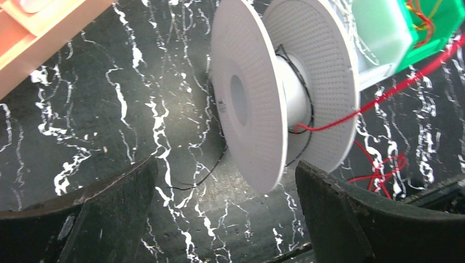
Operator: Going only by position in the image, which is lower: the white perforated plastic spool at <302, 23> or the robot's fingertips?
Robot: the robot's fingertips
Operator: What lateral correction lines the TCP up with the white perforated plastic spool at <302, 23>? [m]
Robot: right: 0.071 meters
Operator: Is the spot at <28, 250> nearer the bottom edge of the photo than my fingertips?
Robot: yes
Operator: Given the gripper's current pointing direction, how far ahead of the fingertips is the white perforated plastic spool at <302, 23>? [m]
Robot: 0.133 meters
